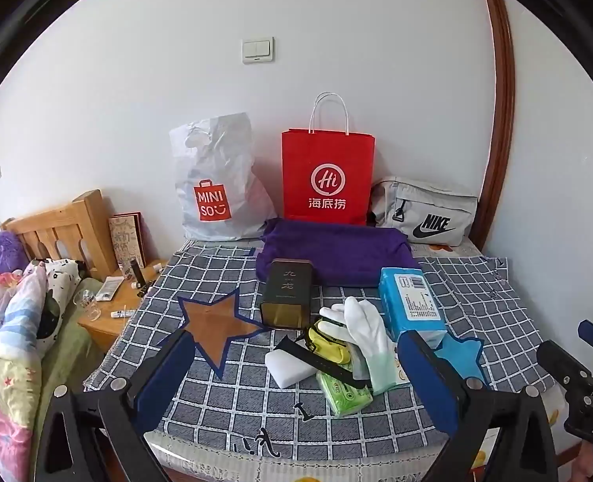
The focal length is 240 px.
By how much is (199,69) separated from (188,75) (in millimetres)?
38

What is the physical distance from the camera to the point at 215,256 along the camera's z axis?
556 millimetres

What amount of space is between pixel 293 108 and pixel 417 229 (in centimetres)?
47.9

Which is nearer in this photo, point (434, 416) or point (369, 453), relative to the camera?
point (434, 416)

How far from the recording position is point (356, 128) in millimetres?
630

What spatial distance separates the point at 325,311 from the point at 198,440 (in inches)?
10.15

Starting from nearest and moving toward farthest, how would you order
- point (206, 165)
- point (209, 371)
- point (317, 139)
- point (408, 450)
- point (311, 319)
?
point (408, 450), point (209, 371), point (311, 319), point (206, 165), point (317, 139)

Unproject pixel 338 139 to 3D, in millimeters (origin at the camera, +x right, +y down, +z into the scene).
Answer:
(98, -242, 537)

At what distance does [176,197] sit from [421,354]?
32.58 inches

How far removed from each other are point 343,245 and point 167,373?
55.9 cm

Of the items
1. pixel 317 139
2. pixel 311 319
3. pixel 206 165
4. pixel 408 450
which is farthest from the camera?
pixel 317 139

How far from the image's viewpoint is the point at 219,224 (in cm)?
57.1

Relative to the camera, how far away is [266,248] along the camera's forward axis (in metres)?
0.530

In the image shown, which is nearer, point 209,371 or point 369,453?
point 369,453

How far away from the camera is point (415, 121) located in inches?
23.77

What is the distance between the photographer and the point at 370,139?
53.2 cm

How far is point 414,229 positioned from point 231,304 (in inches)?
19.98

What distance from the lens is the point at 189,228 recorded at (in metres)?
0.615

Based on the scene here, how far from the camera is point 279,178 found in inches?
27.98

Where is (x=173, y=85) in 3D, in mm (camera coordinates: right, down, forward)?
(-368, -485, 556)

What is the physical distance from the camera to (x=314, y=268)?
1.524ft

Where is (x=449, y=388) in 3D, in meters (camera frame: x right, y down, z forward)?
(0.052, 0.048, 0.058)
